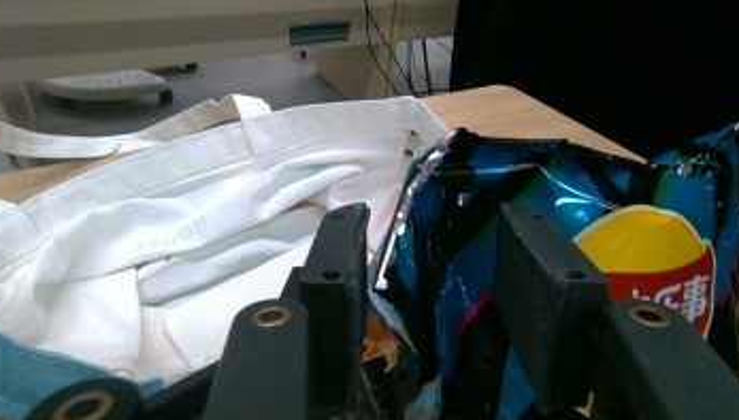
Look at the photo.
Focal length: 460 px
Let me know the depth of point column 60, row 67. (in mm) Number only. 1229
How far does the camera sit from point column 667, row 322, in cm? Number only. 6.6
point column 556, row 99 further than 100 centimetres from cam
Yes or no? yes
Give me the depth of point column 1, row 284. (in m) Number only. 0.244
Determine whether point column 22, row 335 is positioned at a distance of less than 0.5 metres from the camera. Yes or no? yes
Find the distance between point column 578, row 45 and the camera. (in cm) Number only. 138.6
